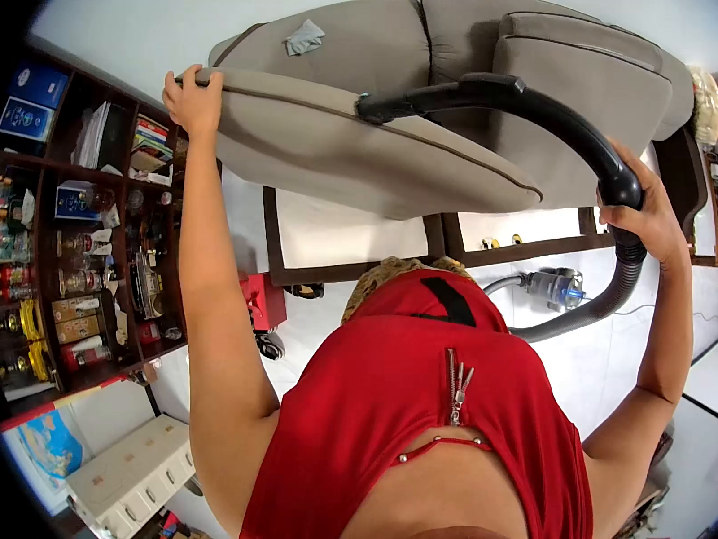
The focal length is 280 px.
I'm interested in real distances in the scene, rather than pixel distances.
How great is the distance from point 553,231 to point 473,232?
1.347 ft

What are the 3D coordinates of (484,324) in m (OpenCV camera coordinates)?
(0.163, 0.075, 0.332)

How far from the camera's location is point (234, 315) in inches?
11.83

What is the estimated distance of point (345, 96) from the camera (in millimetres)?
379

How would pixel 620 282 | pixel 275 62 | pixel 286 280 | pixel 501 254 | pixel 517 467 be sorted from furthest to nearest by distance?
pixel 286 280 → pixel 501 254 → pixel 275 62 → pixel 620 282 → pixel 517 467

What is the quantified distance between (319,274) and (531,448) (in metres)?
1.153

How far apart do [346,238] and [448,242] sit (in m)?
0.442

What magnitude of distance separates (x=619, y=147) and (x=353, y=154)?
1.366 feet

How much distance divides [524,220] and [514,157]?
0.567 metres

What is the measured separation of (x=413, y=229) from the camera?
1156 millimetres

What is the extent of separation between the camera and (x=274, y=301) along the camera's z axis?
1.377 m

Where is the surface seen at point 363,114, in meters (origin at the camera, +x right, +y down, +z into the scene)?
(0.002, -0.233, 0.369)

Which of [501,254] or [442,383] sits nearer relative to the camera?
[442,383]

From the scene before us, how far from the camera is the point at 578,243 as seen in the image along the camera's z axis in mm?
1018

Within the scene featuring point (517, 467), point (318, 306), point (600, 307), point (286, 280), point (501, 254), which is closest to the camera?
point (517, 467)

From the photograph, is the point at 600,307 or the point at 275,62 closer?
the point at 600,307

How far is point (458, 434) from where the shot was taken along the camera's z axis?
0.618ft

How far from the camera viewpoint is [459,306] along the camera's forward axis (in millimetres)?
361

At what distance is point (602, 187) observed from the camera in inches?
7.11

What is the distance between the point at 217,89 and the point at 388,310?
42.2 centimetres

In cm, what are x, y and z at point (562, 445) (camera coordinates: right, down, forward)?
(18.0, 16.7, 16.2)

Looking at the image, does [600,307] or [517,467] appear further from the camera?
[600,307]

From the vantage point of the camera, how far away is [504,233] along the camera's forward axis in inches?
43.59
